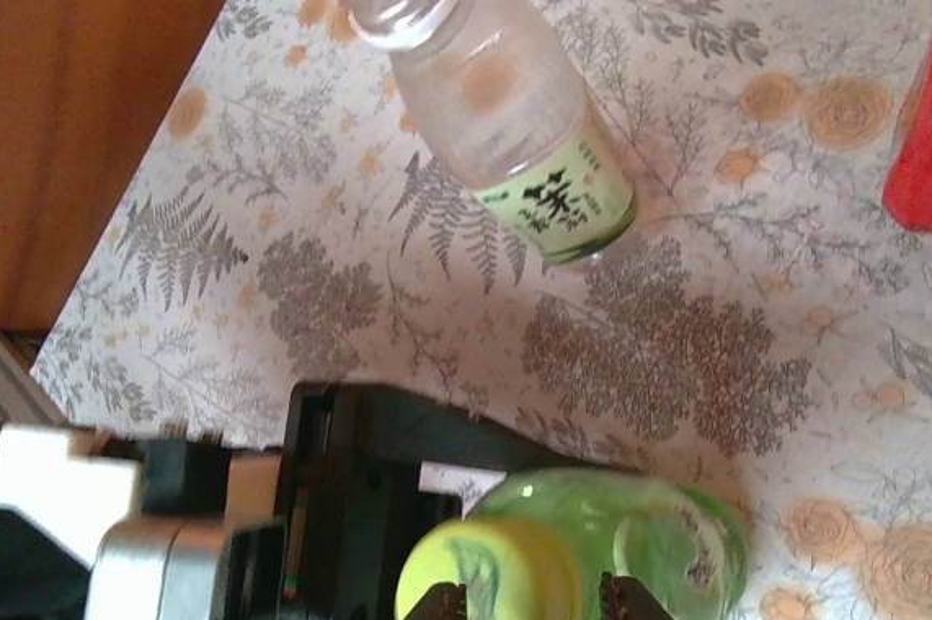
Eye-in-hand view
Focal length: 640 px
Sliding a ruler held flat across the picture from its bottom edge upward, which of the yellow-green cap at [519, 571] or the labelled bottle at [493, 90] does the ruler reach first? the yellow-green cap
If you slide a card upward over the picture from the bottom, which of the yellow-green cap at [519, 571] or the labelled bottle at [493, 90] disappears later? the labelled bottle
